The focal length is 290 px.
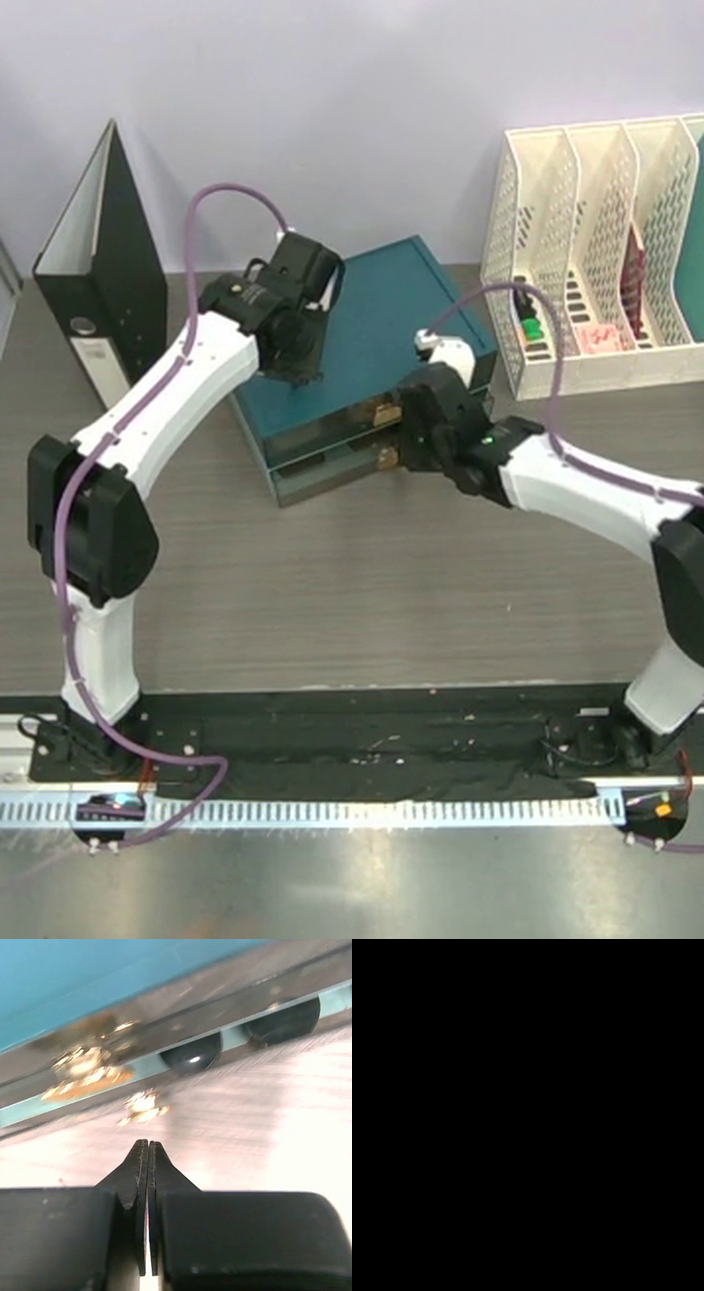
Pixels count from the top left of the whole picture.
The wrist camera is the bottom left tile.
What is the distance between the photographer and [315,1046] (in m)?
0.219

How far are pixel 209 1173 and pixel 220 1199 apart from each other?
20.7 cm

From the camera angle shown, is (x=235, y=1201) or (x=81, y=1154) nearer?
(x=235, y=1201)

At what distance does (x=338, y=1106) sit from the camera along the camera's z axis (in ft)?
0.720

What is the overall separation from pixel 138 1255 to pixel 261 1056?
0.192 meters

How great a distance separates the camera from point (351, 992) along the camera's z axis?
0.697ft

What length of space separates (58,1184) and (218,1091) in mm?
167

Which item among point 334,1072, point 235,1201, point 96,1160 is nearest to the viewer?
point 235,1201

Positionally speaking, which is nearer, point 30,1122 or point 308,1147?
point 308,1147

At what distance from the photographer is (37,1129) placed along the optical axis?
0.259m

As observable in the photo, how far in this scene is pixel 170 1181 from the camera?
92mm

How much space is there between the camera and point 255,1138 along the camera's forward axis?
230mm

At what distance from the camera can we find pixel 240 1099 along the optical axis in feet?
0.754

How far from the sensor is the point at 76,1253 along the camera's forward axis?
0.030 metres

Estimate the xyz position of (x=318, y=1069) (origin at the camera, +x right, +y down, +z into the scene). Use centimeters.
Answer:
(10.5, -3.4, 22.0)

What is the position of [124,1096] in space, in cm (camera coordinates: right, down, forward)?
(-4.5, -1.6, 24.4)

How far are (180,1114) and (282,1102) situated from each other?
0.080 m

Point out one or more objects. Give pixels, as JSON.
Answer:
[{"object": "blurry gold knob", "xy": [84, 1071]}]
